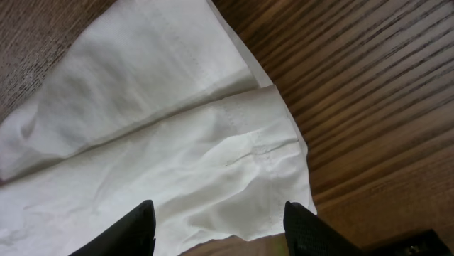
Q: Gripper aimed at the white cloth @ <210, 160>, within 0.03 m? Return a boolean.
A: True
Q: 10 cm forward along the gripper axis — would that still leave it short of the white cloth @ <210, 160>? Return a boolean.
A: False
